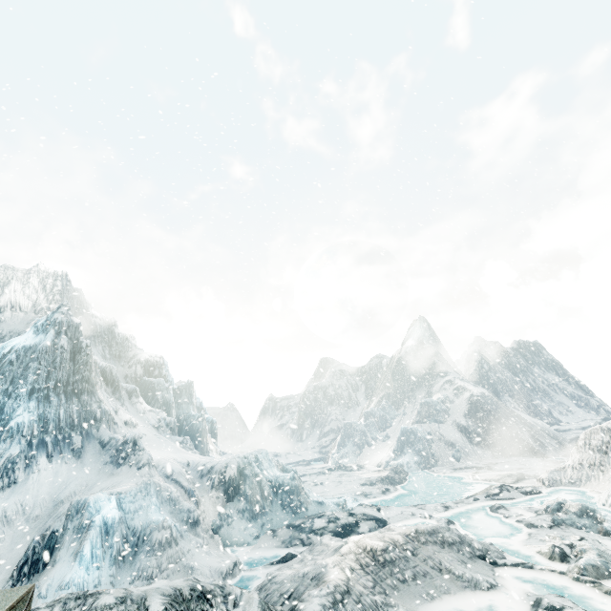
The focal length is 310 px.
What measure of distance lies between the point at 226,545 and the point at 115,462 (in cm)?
975

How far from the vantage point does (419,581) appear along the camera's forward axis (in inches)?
505

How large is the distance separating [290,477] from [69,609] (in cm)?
1951

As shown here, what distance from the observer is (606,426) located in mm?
28828

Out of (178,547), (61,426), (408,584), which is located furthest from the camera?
(61,426)

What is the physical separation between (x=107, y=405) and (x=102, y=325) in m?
18.3

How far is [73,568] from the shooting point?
13570mm

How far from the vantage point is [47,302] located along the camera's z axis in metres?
35.9

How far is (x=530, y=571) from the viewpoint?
1361 cm

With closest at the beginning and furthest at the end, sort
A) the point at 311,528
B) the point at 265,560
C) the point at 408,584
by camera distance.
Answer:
the point at 408,584
the point at 265,560
the point at 311,528

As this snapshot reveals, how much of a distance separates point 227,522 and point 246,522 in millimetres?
1352

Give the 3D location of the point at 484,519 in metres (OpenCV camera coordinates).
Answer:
(12.77, 15.29, 21.80)

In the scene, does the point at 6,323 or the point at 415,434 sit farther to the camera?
the point at 415,434

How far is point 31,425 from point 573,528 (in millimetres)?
34737

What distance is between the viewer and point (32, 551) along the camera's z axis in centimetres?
1407

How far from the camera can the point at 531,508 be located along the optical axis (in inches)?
860

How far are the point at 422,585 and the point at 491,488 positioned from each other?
18999 mm

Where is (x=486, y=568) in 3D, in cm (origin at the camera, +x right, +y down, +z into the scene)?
(820, 1193, 1385)

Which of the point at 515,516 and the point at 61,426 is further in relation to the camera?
the point at 61,426

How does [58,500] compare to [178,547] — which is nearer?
[178,547]

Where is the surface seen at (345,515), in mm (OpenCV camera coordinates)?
(2823, 14930, 21766)

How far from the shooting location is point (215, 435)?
143ft

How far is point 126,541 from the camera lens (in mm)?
15125
